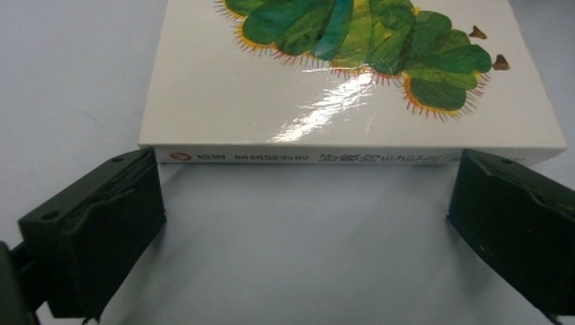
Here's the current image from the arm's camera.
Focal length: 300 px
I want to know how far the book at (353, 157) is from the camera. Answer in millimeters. approximately 89 millimeters
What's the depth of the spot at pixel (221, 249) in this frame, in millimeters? approximately 93 millimeters
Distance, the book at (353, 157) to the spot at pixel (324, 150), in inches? approximately 0.4 inches
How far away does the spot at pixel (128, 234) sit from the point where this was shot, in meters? approximately 0.069 meters
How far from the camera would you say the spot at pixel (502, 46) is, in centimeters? approximately 9.4 centimeters
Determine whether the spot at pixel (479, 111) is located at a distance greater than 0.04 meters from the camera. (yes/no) yes
